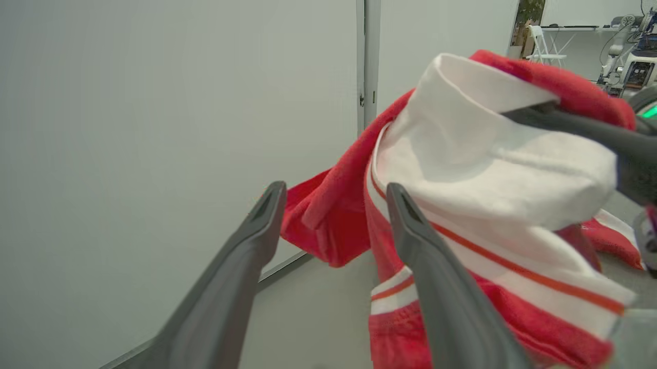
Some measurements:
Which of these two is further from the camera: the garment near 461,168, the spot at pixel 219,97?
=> The spot at pixel 219,97
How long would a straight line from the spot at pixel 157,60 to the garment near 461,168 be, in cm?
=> 46.1 cm
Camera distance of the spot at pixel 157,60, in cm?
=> 38.0 cm
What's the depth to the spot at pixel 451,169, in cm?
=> 11.1 cm
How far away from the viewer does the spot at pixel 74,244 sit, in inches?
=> 15.3 in
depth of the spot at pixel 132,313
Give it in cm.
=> 48.7 cm
